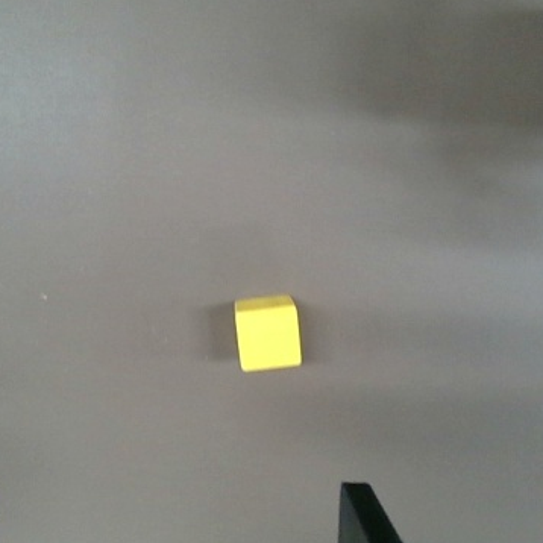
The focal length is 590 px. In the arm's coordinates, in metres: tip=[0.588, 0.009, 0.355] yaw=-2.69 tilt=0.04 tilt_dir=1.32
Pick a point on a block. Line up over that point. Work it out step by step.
Block: pixel (266, 322)
Going straight down, the gripper lands at: (204, 292)
Gap right in the picture ≈ 0.051 m
Gap up in the picture ≈ -0.016 m
Picture right, in the arm's axes = (cos(yaw), sin(yaw)) = (cos(-2.69), sin(-2.69)) = (-0.900, -0.436)
Picture up, in the arm's axes = (-sin(yaw), cos(yaw)) = (0.436, -0.900)
Move = gap right · picture right + gap up · picture up = 0.051 · (-0.900, -0.436) + (-0.016) · (0.436, -0.900) = (-0.053, -0.008) m
Target = tip + move = (0.588, 0.009) + (-0.053, -0.008) = (0.535, 0.001) m
Distance to move = √((-0.053)² + (-0.008)²) = 0.054 m
Lined up before moving (within 0.02 m)? 0.054 ≥ 0.02, so no
